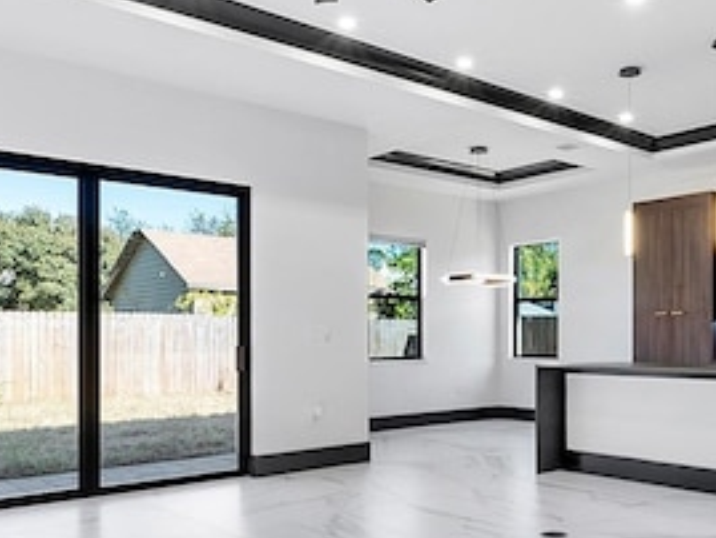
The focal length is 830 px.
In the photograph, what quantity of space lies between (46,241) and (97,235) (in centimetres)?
33

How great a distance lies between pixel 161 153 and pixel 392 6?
225 centimetres

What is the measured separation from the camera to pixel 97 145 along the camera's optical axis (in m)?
6.22

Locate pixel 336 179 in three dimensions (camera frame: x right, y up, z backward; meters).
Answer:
(-0.15, 0.77, -7.42)

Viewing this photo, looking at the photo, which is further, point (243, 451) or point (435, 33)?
point (243, 451)

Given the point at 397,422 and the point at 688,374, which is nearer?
the point at 688,374

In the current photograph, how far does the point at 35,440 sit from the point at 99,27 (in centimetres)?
279

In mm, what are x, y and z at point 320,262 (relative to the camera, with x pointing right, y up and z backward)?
(-289, 45, -7286)

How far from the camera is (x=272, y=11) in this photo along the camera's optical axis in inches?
212

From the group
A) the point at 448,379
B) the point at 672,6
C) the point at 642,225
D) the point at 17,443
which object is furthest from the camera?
the point at 448,379

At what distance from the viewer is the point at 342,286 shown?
7399 millimetres

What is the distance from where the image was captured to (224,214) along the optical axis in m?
6.87

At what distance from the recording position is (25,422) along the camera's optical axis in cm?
596

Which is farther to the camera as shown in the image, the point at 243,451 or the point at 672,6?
the point at 243,451

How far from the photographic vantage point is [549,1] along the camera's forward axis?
4.94 m

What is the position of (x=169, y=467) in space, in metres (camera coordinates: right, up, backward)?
(-1.41, -1.53, -6.51)

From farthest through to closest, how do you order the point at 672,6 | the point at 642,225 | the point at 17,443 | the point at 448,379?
1. the point at 448,379
2. the point at 642,225
3. the point at 17,443
4. the point at 672,6

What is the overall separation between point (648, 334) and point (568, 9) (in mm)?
4667

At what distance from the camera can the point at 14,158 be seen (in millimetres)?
5961

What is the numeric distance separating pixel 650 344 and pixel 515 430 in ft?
6.42

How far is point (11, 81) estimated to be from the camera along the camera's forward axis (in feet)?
19.4

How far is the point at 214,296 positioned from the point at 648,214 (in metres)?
4.78

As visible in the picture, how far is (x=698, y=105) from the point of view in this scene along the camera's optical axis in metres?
6.95
